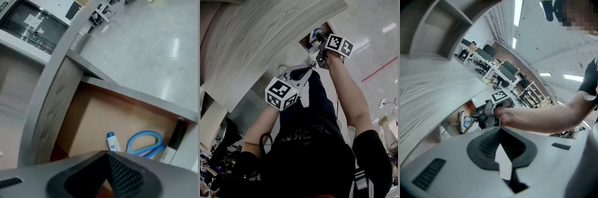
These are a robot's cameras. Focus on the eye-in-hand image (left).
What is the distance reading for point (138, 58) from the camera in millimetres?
911

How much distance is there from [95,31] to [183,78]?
2540 millimetres

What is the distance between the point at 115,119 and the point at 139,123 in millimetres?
47

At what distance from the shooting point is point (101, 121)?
189 mm

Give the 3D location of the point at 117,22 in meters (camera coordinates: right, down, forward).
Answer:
(0.351, -1.529, 1.619)

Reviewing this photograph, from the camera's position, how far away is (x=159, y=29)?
82.9 cm

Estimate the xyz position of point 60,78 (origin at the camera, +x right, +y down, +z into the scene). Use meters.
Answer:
(-0.053, -0.029, 0.128)

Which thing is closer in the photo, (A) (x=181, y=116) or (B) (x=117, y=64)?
(A) (x=181, y=116)

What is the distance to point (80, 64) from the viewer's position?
0.134 metres

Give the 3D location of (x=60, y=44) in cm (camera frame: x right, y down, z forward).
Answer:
(-3.7, -5.2, 8.3)

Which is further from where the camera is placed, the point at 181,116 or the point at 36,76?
the point at 36,76

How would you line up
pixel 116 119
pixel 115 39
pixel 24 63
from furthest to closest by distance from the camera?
pixel 115 39
pixel 24 63
pixel 116 119

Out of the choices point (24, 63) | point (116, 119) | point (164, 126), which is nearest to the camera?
point (164, 126)

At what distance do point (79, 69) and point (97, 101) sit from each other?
8.0 centimetres

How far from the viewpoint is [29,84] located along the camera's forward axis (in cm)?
40.3

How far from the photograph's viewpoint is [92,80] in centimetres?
15.4

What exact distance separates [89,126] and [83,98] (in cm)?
6.6

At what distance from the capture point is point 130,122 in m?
0.162

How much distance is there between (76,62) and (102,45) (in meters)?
1.829

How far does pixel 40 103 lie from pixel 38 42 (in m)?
3.239

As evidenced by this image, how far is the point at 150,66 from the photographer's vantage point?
769mm

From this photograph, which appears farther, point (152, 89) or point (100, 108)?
point (152, 89)

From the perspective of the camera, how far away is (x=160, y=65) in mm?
698
